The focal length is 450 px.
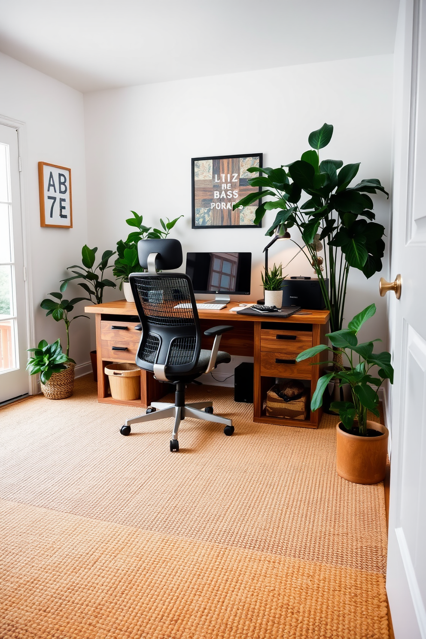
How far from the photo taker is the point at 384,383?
3.32 meters

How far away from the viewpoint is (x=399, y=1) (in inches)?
98.0

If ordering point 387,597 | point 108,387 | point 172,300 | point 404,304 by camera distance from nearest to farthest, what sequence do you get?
point 404,304 < point 387,597 < point 172,300 < point 108,387

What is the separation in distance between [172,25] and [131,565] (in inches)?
116

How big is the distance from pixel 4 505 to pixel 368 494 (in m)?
1.70

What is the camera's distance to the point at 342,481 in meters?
2.28

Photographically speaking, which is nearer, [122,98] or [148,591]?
[148,591]

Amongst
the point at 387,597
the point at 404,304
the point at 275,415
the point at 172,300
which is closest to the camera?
the point at 404,304

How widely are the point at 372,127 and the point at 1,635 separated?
3535mm

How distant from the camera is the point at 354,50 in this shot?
315 cm

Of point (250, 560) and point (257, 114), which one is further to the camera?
point (257, 114)

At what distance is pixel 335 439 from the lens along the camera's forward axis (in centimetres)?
281

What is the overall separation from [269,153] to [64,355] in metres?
2.23

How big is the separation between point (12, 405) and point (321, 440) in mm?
2279

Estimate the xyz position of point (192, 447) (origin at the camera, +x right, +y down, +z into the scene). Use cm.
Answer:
(-12, 75, 267)

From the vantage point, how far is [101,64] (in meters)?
3.41

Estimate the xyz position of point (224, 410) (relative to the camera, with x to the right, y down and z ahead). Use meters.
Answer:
(0.08, 0.66, 3.29)

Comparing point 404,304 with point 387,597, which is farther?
point 387,597

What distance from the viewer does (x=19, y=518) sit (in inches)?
77.5

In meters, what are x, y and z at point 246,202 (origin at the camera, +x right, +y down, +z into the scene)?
(0.23, -0.80, 3.10)

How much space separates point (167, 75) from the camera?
3.65m

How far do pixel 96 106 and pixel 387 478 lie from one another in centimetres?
378

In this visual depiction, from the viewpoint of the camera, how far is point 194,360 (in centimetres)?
265
